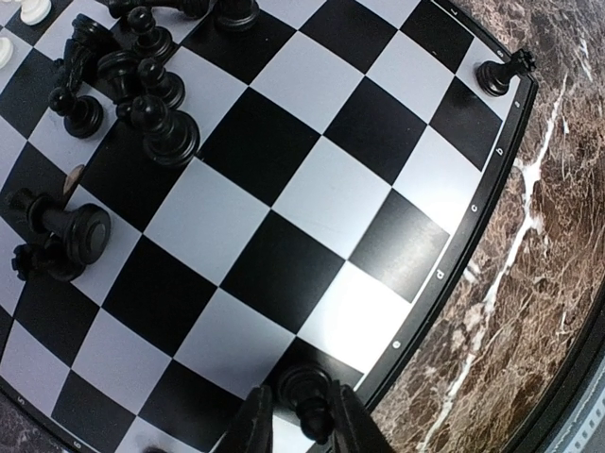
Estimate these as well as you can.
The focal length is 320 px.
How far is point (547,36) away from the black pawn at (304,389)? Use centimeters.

Estimated: 26 centimeters.

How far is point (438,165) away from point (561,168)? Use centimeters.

Estimated: 11 centimeters.

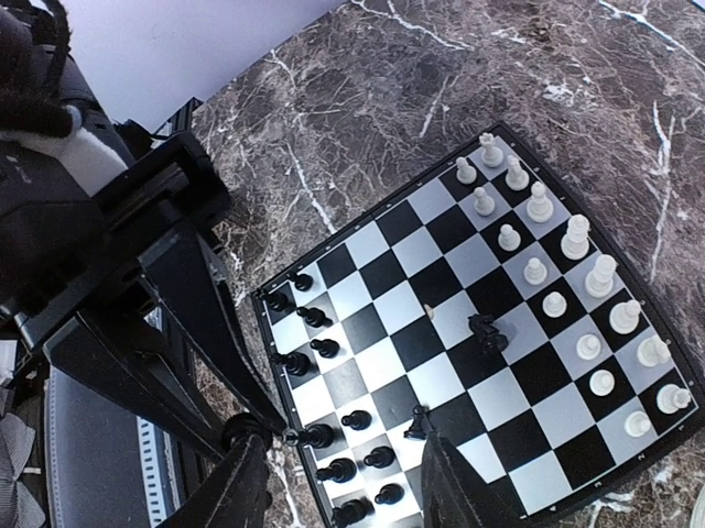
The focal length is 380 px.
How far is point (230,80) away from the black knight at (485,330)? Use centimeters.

Estimated: 66 centimeters.

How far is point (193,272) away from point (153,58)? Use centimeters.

Estimated: 66 centimeters.

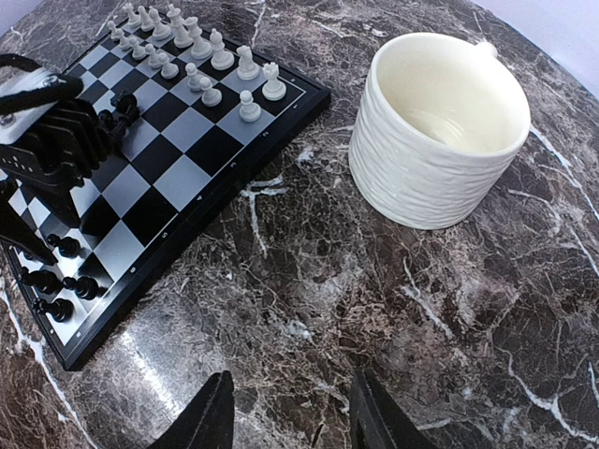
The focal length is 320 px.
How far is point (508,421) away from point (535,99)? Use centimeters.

Estimated: 28 centimeters.

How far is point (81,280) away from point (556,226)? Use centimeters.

Estimated: 35 centimeters.

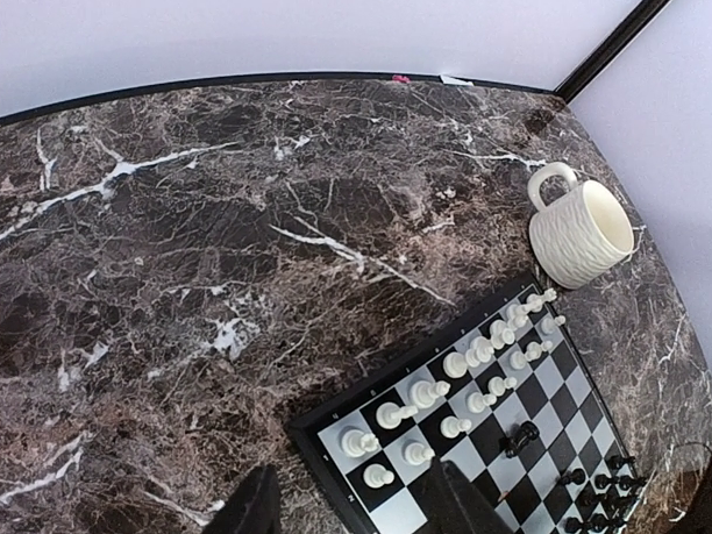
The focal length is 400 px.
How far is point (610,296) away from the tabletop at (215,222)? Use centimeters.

Estimated: 47 centimeters.

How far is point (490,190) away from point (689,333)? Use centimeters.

Estimated: 48 centimeters.

